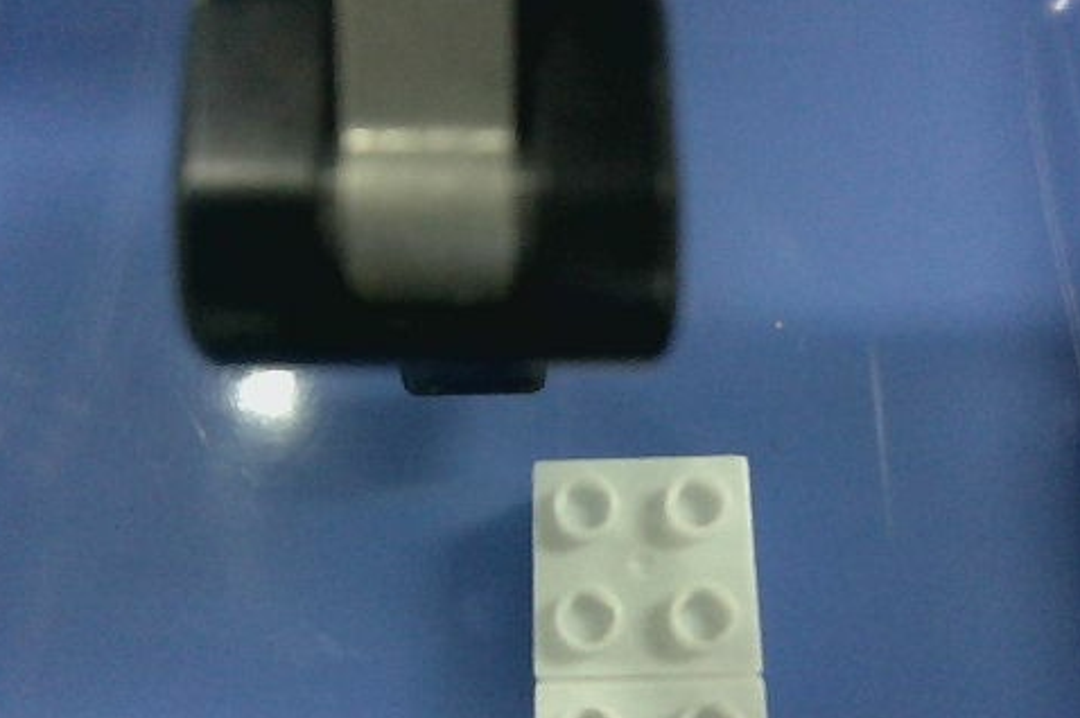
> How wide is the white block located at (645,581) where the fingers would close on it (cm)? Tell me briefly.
The real width of the white block located at (645,581) is roughly 3.1 cm.
